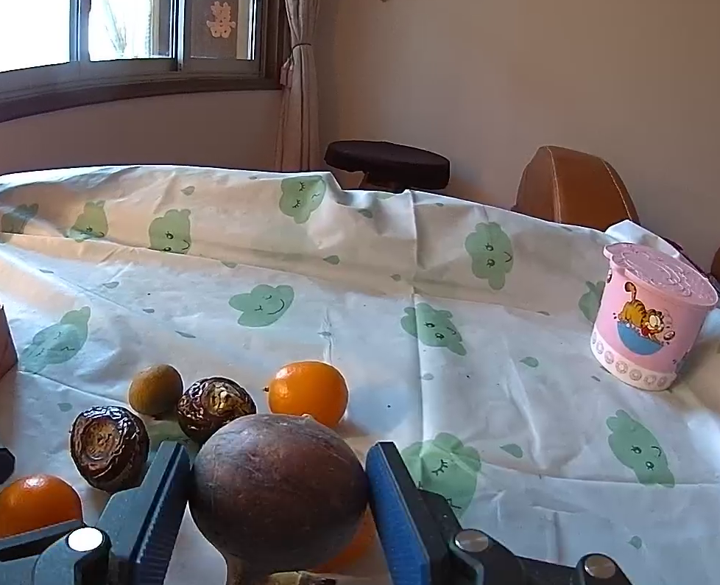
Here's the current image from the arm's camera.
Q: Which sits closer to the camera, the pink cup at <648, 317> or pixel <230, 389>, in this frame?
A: pixel <230, 389>
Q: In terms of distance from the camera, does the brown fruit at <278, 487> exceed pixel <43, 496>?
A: No.
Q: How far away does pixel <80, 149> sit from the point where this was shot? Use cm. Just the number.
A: 123.2
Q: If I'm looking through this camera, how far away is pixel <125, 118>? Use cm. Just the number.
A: 137.5
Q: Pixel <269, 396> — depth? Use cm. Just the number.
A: 21.4
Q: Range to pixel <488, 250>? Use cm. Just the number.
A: 38.6
